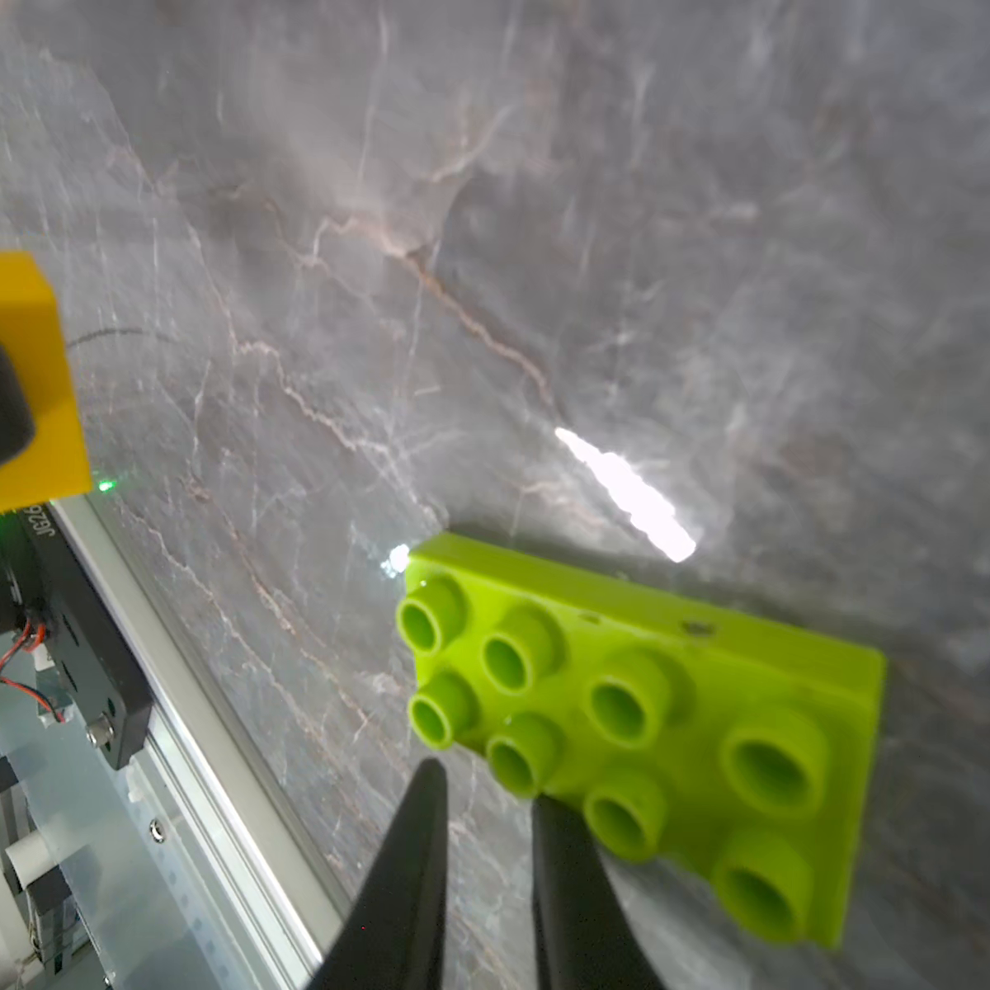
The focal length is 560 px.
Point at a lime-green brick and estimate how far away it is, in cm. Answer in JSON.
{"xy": [662, 709], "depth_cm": 6.3}
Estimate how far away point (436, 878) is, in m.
0.08
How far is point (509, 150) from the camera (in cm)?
6.8
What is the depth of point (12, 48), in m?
0.14
